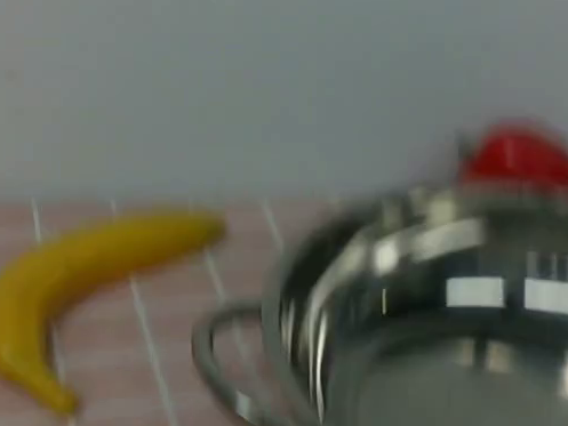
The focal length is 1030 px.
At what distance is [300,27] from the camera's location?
605 millimetres

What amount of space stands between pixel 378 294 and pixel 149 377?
0.413ft

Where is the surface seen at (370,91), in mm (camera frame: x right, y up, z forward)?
(53, 74, 644)

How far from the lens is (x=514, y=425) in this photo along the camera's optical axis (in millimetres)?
497

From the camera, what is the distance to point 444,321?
542mm

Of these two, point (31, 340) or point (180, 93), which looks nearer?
point (31, 340)

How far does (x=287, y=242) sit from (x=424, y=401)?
165 millimetres

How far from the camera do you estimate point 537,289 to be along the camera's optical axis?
0.548 metres

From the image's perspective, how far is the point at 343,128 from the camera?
2.155 ft

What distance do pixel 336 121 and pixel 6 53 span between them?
0.204 meters

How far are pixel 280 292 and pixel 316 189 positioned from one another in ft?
0.746

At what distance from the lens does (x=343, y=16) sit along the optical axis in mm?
608

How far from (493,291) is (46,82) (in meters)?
0.276

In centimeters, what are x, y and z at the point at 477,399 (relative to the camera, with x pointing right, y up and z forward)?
(9.5, -9.2, 50.8)

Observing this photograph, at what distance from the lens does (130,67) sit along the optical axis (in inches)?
23.55

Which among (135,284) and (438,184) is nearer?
(135,284)

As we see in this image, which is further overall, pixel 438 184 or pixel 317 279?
pixel 438 184

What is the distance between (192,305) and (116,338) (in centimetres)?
5.2

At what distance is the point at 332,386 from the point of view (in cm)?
48.8

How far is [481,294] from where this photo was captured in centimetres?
55.0

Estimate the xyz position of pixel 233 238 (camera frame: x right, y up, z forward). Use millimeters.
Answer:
(-30, -15, 624)
